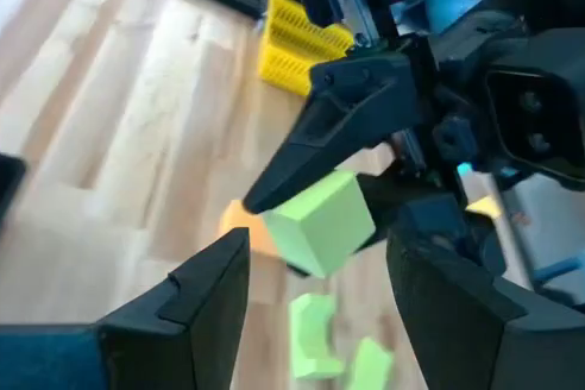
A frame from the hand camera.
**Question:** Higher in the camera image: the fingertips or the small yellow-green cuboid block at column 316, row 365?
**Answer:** The fingertips are higher in the camera image.

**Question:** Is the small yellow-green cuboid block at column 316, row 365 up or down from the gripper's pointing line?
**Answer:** Go down.

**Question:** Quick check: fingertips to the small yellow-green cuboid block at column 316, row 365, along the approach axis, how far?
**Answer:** About 5.1 in, forward only.

